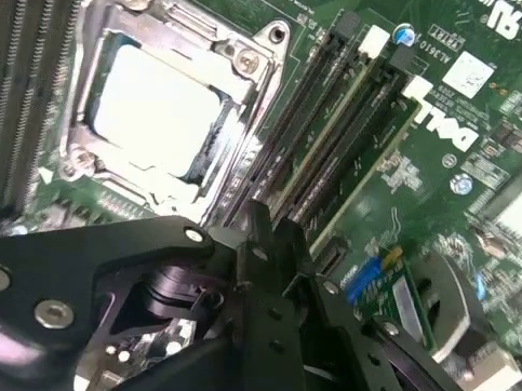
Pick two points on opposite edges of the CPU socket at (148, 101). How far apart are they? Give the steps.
Actual size: about 7.8 cm
Endpoints: (71, 84), (258, 126)
Size in pixels = sqrt((258 - 71)^2 + (126 - 84)^2) = 192 px
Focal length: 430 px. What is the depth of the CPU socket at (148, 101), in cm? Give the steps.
Distance from the camera = focal length * actual size / size in pixels = 430 * 7.8 / 192 = 17.5 cm
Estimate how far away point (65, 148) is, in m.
0.188
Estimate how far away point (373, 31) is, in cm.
13.4
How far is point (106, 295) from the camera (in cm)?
9.3
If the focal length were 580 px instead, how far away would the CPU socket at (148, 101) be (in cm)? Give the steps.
Distance from the camera = focal length * actual size / size in pixels = 580 * 7.8 / 192 = 23.6 cm
